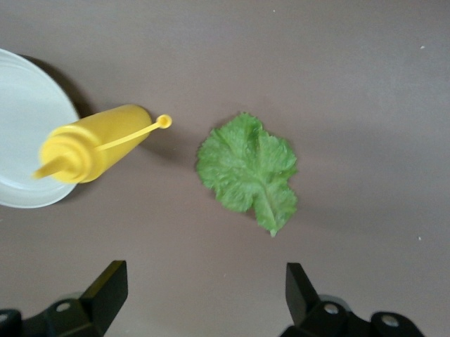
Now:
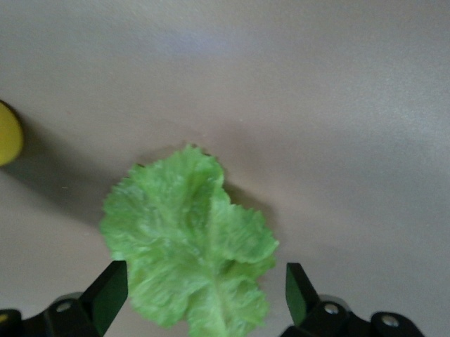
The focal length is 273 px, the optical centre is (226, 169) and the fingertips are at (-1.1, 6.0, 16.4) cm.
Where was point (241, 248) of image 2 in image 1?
[277, 161]
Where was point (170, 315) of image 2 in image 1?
[245, 206]
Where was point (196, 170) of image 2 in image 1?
[248, 124]
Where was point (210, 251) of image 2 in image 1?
[260, 169]
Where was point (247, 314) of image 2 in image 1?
[285, 206]
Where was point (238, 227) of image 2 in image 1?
[274, 148]
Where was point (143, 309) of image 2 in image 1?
[228, 206]
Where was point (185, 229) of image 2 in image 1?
[245, 158]
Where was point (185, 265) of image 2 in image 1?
[247, 180]
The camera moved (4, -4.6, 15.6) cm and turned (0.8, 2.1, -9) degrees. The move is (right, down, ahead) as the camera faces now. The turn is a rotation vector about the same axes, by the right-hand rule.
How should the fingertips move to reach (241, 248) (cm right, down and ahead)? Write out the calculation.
Match in image 1: (277, 161)
Lens distortion: small
Without the rotation = (277, 161) rotated by (-0.8, -2.1, 9) degrees = (267, 172)
Parallax in y = 172 - 248 = -76 px
Pixels from centre = 172 - 169 = 3 px
Depth = (focal length * move down - pixels from centre * move ahead) / parallax = (273 * (-4.6) - 3 * 15.6) / (-76) = (-1255.8 - 46.8) / (-76) = -1302.6 / (-76) = 17.1 cm
Right of the camera = (x - centre x) * depth / focal length = (241 - 226) * 17.1 / 273 = 0.9 cm
Down from the camera = (y - centre y) * depth / focal length = (248 - 169) * 17.1 / 273 = 4.9 cm
Offset = (right, down, depth) - fingertips = (0.9, 4.9, 17.1) - (-1.1, 6.0, 16.4) = (2.0, -1.1, 0.7) cm
Between the fingers? maybe
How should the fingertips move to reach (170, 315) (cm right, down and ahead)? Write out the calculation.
Match in image 1: (245, 206)
Lens distortion: small
Without the rotation = (245, 206) rotated by (-0.8, -2.1, 9) degrees = (229, 212)
Parallax in y = 212 - 315 = -103 px
Pixels from centre = 212 - 169 = 43 px
Depth = (focal length * move down - pixels from centre * move ahead) / parallax = (273 * (-4.6) - 43 * 15.6) / (-103) = (-1255.8 - 670.8) / (-103) = -1926.6 / (-103) = 18.7 cm
Right of the camera = (x - centre x) * depth / focal length = (170 - 226) * 18.7 / 273 = -3.8 cm
Down from the camera = (y - centre y) * depth / focal length = (315 - 169) * 18.7 / 273 = 10.0 cm
Offset = (right, down, depth) - fingertips = (-3.8, 10.0, 18.7) - (-1.1, 6.0, 16.4) = (-2.7, 4.0, 2.3) cm
Between the fingers? no
